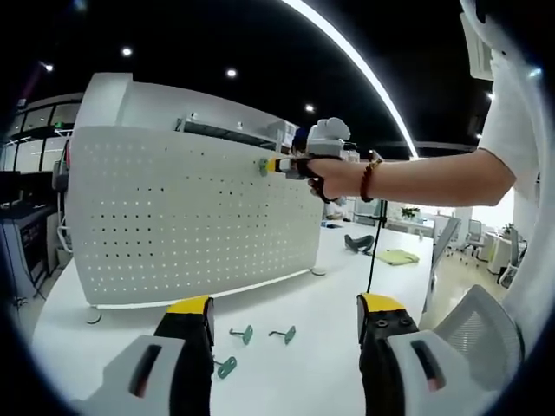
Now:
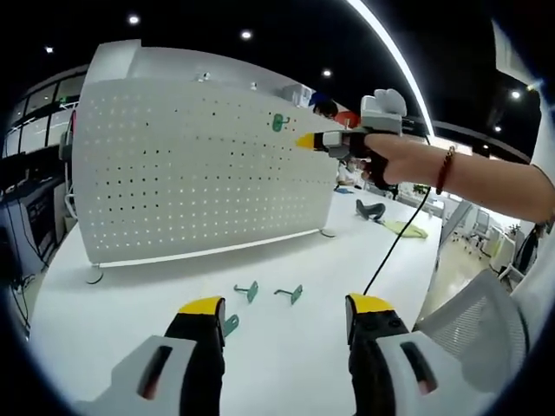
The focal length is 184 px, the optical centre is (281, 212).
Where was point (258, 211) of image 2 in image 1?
[248, 257]
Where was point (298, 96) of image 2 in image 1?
[283, 134]
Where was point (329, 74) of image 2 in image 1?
[312, 108]
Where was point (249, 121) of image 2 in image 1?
[235, 172]
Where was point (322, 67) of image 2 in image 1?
[303, 102]
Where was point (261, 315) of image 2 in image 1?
[257, 356]
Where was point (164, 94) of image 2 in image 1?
[153, 145]
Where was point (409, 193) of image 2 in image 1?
[398, 218]
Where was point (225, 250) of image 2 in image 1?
[218, 295]
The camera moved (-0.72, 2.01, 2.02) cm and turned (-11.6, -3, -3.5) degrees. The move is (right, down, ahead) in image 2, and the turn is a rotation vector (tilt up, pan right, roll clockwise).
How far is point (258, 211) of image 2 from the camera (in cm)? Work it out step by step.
Match in image 1: (248, 257)
Lens distortion: small
Without the rotation = (248, 257) rotated by (11.6, 3, 3.5) degrees = (257, 217)
Disparity in y = 217 - 211 = 6 px, too small to triangulate
Depth ≈ 45.1 cm
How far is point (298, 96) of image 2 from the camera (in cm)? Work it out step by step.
Match in image 1: (283, 134)
Lens distortion: too large to triangulate
Depth ≈ 255.9 cm
